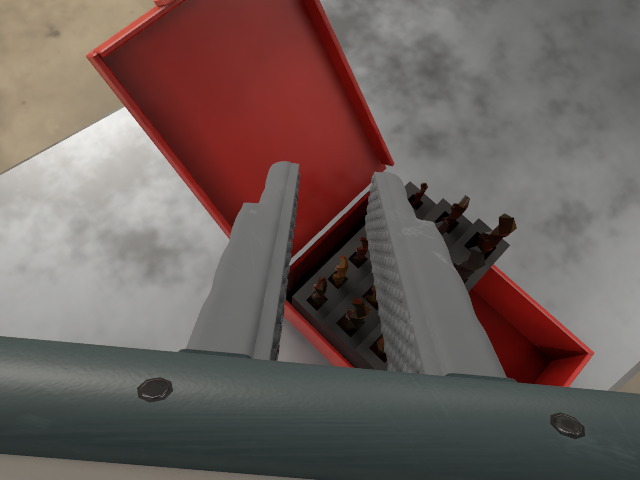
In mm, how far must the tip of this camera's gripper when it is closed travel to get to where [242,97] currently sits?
104

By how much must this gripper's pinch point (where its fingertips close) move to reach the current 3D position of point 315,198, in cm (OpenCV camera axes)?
(-0.8, -0.8, 11.9)

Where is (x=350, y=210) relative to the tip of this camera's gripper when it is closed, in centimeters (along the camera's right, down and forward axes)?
(1.5, -0.2, 13.8)

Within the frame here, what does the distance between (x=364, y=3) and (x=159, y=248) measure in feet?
0.94

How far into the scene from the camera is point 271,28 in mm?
277

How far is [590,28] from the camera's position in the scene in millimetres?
472

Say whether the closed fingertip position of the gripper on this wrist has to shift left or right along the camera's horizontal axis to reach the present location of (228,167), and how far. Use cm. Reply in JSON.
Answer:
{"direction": "left", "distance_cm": 5.6}

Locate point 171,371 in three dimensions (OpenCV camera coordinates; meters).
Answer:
(-0.022, 0.019, 0.075)

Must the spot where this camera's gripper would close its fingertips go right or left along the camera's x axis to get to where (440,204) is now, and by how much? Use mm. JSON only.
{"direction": "right", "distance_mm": 69}

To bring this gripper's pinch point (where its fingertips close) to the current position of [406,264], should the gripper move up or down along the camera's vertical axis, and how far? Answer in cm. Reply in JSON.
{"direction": "down", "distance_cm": 2.5}

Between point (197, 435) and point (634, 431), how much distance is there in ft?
0.20

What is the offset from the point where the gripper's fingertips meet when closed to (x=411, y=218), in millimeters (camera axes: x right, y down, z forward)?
(24, 11, -45)

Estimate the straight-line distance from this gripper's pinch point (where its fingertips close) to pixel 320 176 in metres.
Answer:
0.12

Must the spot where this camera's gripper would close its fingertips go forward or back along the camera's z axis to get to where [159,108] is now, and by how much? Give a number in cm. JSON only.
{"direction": "forward", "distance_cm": 4.8}

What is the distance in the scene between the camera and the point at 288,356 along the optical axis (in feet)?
1.19

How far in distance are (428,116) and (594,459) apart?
39.2 centimetres

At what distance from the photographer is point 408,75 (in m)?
0.45

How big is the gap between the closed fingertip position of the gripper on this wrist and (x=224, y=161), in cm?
9.9

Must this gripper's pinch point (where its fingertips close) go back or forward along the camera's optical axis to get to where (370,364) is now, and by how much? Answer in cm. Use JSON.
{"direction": "forward", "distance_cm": 6.7}

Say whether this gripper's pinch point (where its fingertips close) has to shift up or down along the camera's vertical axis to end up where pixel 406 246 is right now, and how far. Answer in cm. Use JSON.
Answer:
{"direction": "down", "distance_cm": 2.0}
